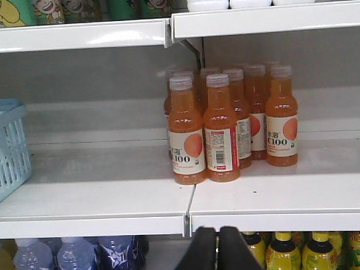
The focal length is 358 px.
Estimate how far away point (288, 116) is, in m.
0.690
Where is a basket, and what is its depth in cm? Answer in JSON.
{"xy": [3, 153], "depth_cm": 66.0}
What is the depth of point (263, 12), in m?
0.450
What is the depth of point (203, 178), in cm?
68.8
